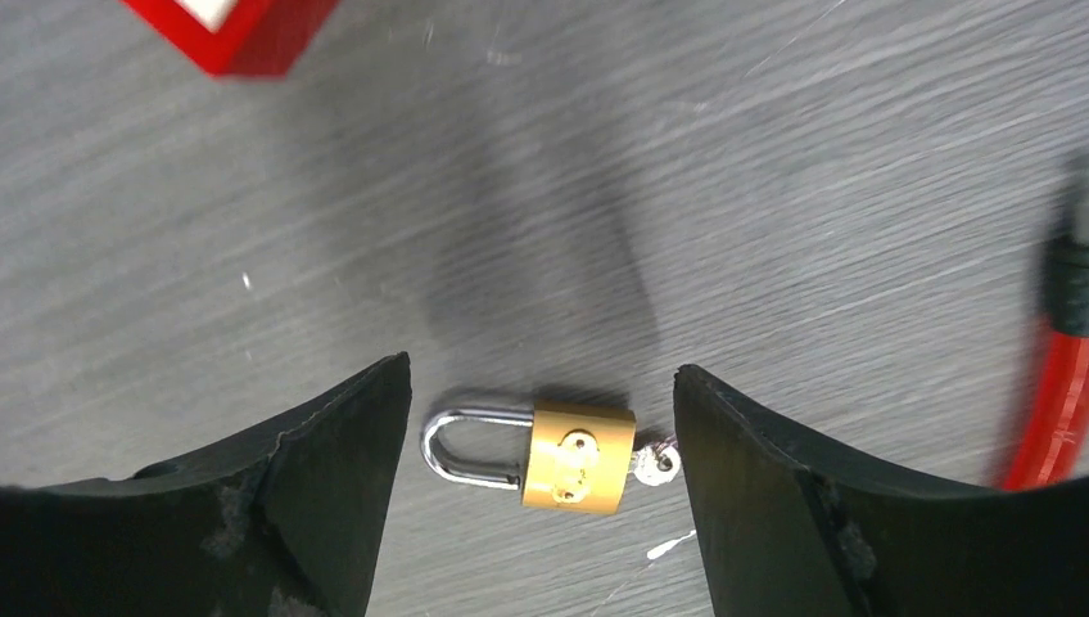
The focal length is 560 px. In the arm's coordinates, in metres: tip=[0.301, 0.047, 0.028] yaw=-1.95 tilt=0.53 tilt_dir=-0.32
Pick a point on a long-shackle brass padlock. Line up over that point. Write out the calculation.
Long-shackle brass padlock: at (573, 474)
Spot straight below the gripper: (539, 343)
Error right in the picture ~ 0.010 m
Error up in the picture ~ -0.039 m
Picture right, in the arm's axes = (cos(yaw), sin(yaw)) = (cos(-1.95), sin(-1.95)) = (-0.370, -0.929)
Picture up, in the arm's axes = (-sin(yaw), cos(yaw)) = (0.929, -0.370)
Move = error right * picture right + error up * picture up = 0.010 * (-0.370, -0.929) + (-0.039) * (0.929, -0.370) = (-0.040, 0.005) m
Target = tip + move = (0.301, 0.047) + (-0.040, 0.005) = (0.261, 0.052) m
Length of the move = sqrt((-0.040)**2 + 0.005**2) = 0.040 m
Lined up before moving (within 0.02 m)? 0.040 >= 0.02, so no
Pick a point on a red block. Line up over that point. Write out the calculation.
Red block: at (243, 37)
Spot straight below the gripper: (539, 343)
Error right in the picture ~ -0.057 m
Error up in the picture ~ 0.080 m
Picture right, in the arm's axes = (cos(yaw), sin(yaw)) = (cos(-1.95), sin(-1.95)) = (-0.370, -0.929)
Picture up, in the arm's axes = (-sin(yaw), cos(yaw)) = (0.929, -0.370)
Move = error right * picture right + error up * picture up = -0.057 * (-0.370, -0.929) + 0.080 * (0.929, -0.370) = (0.095, 0.023) m
Target = tip + move = (0.301, 0.047) + (0.095, 0.023) = (0.396, 0.070) m
Length of the move = sqrt(0.095**2 + 0.023**2) = 0.098 m
Lined up before moving (within 0.02 m)? 0.098 >= 0.02, so no
